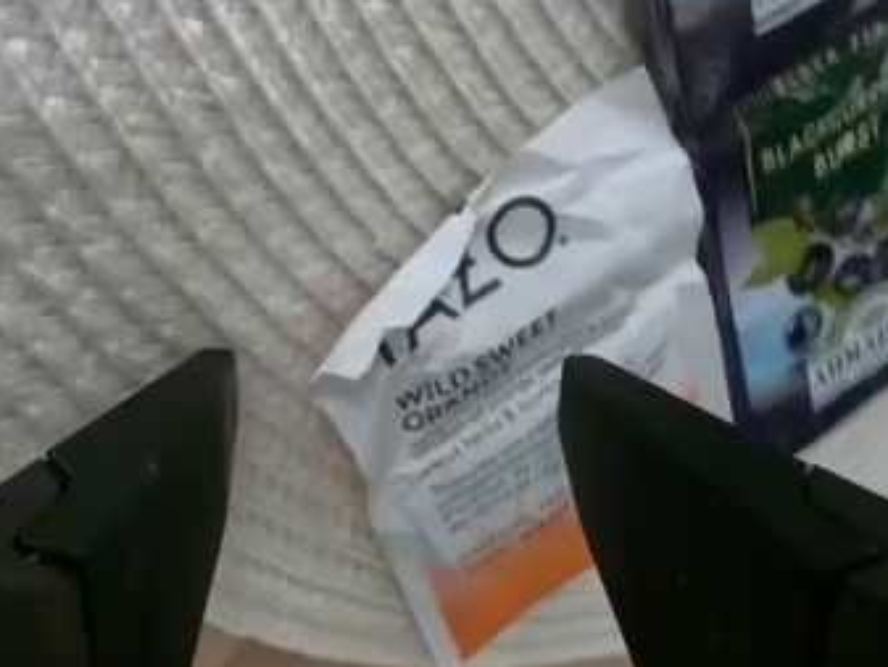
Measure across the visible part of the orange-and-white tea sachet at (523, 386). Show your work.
True size: about 7.1 cm
Edge pixels: (378, 532), (700, 209)
Apparent size = sqrt((700 - 378)^2 + (532 - 209)^2) = 456 px
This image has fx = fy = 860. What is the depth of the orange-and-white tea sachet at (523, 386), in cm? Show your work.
Depth = focal length * true size / apparent size = 860 * 7.1 / 456 = 13.4 cm
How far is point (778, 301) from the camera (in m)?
0.151
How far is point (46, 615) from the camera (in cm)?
5.2
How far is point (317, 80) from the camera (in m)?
0.101
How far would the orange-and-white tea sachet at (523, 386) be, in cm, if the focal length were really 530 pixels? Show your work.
Depth = focal length * true size / apparent size = 530 * 7.1 / 456 = 8.3 cm
